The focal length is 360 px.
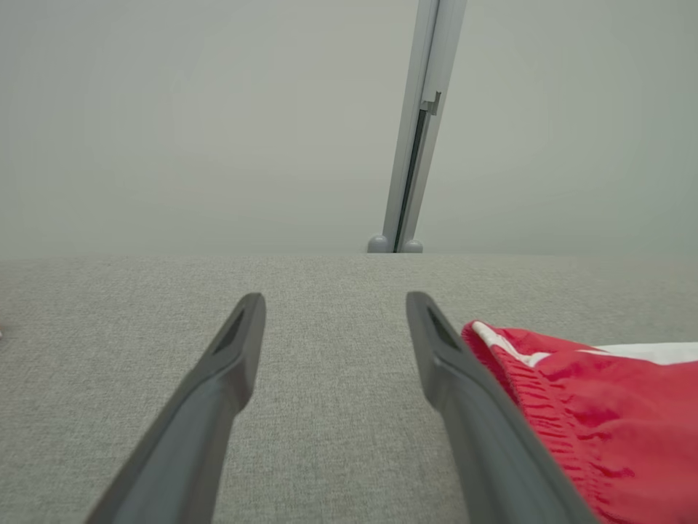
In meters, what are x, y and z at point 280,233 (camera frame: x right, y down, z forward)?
(-0.131, -0.053, 0.678)

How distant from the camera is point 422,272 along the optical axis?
0.352 meters

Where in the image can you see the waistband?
(534,393)

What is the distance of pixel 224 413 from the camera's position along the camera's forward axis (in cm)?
7.2

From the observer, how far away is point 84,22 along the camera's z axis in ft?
1.562

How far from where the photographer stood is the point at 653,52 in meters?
0.577

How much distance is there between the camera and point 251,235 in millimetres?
671

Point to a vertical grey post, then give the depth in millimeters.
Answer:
(416, 146), 644 millimeters

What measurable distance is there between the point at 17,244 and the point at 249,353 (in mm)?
786

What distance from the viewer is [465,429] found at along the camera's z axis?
0.219 ft

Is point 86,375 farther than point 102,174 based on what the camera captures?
No

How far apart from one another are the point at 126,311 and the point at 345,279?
0.178 meters

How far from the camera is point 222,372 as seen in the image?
0.244 ft

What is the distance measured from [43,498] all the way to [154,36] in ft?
1.867

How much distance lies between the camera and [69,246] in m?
0.630

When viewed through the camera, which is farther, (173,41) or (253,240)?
(253,240)

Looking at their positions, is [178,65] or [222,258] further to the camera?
[178,65]

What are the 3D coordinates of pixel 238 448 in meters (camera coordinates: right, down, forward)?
(-0.055, 0.093, 0.171)

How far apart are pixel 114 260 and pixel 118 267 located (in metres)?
0.017
